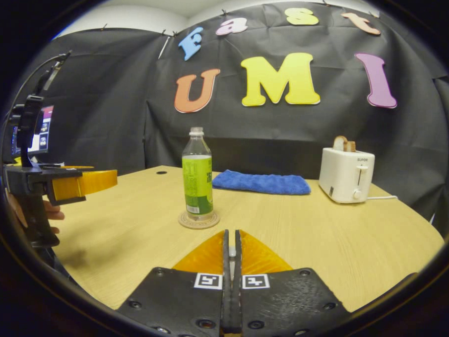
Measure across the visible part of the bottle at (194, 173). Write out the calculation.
Actual size ≈ 5.5 cm
Endpoints: (183, 174), (211, 173)
Size in the image = √((211 - 183)² + (174 - 173)²) = 28 px
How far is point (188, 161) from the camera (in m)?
0.282
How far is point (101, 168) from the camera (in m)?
0.675
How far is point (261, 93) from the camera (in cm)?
66.0
